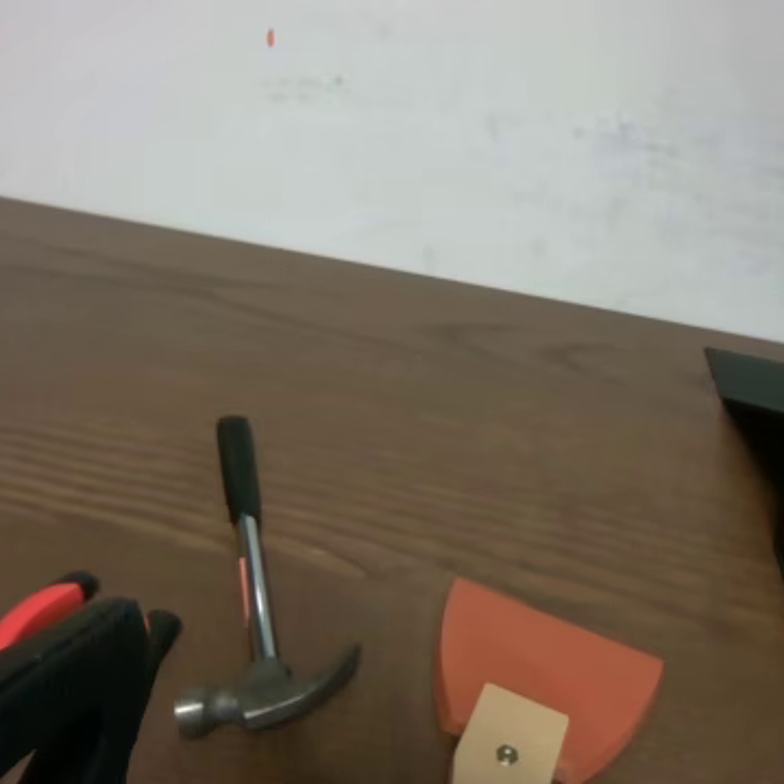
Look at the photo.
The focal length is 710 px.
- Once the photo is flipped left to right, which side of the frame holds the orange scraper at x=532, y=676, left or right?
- Left
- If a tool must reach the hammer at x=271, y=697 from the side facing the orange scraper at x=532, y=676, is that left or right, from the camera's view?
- Right
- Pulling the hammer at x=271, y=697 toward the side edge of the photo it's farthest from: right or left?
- Right
